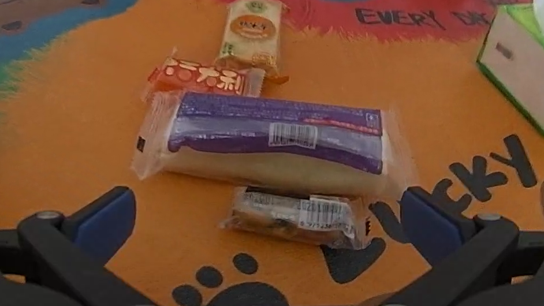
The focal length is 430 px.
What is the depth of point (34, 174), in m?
0.20
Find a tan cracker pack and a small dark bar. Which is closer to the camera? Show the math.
Tan cracker pack: pixel (254, 36), depth ~ 28.0 cm
Small dark bar: pixel (295, 217), depth ~ 18.2 cm
Comparison: 18.2 < 28.0
Closer: small dark bar
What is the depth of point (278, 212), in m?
0.18
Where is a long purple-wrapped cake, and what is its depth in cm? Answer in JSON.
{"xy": [275, 145], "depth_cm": 19.4}
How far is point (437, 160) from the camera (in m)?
0.24
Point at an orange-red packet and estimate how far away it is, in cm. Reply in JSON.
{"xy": [205, 77], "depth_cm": 24.0}
